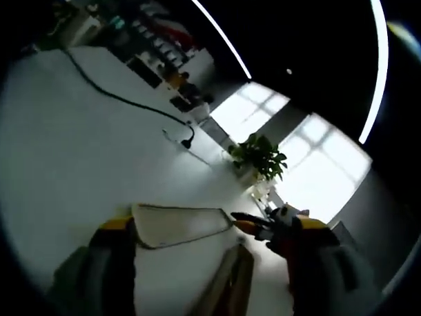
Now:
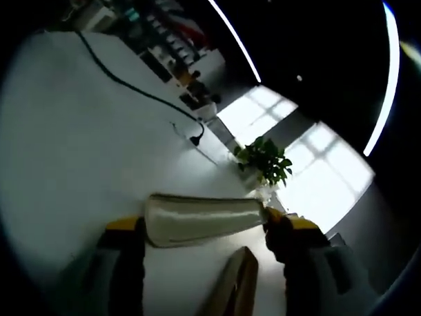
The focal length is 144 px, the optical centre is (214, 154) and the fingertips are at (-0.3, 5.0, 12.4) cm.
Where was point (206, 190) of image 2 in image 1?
[200, 191]
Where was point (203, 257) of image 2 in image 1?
[196, 254]
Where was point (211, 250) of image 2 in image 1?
[205, 247]
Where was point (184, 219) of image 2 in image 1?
[176, 221]
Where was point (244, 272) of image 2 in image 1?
[239, 269]
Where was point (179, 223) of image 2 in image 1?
[171, 225]
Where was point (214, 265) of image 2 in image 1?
[208, 262]
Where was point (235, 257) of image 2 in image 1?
[229, 255]
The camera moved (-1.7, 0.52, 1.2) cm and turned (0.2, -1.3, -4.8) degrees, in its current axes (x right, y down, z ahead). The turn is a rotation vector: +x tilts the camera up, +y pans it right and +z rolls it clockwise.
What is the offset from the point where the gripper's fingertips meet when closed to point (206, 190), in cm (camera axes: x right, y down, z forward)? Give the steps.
In image 1: (200, 191)
Lens distortion: small
Corrected for the turn = (200, 191) rotated by (-0.2, 1.3, 4.8) degrees = (200, 190)
Disparity in x = 200 − 206 = -6 px, too small to triangulate
Depth ≈ 31.2 cm
Right of the camera = (x − centre x) × depth ÷ focal length = (206 − 214) × 31.2 ÷ 144 = -1.7 cm
Down from the camera = (y − centre y) × depth ÷ focal length = (190 − 154) × 31.2 ÷ 144 = 7.8 cm
From the fingertips = (right, down, depth) − fingertips = (-1.7, 7.8, 31.2) − (-0.3, 5.0, 12.4) = (-1.4, 2.8, 18.8) cm
Between the fingers? no
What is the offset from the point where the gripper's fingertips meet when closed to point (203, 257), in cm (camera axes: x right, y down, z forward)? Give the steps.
In image 1: (196, 254)
Lens distortion: too large to triangulate
Depth ≈ 14.9 cm
Right of the camera ≈ -1.4 cm
Down from the camera ≈ 12.9 cm
From the fingertips = (right, down, depth) − fingertips = (-1.4, 12.9, 14.9) − (-0.3, 5.0, 12.4) = (-1.1, 7.9, 2.5) cm
Between the fingers? no
